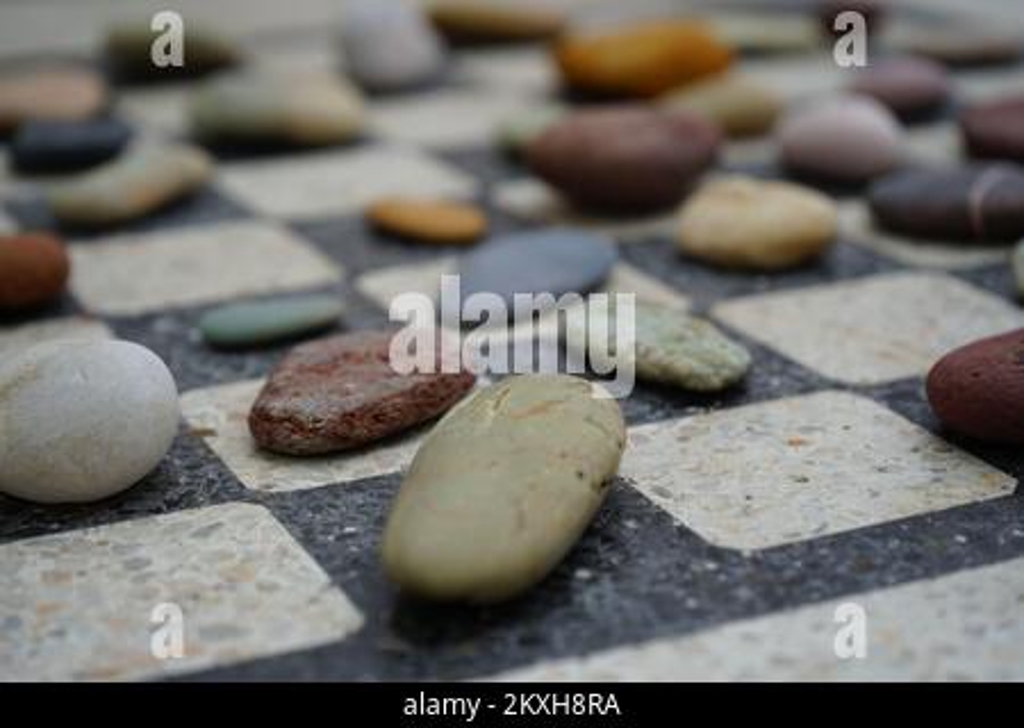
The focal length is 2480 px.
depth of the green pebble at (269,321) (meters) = 0.549
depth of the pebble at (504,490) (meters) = 0.434
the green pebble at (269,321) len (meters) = 0.031
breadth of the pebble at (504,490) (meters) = 0.032
